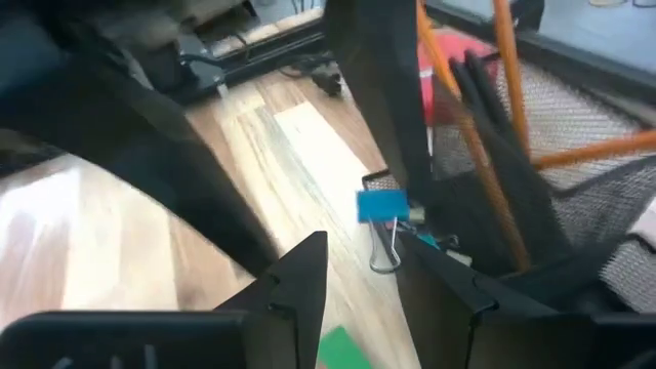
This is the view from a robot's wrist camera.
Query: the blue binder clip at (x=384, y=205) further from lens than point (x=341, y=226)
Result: no
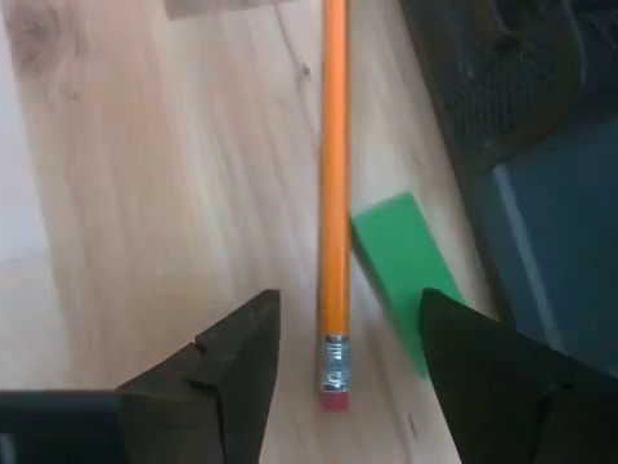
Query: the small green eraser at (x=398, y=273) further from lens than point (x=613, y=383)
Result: yes
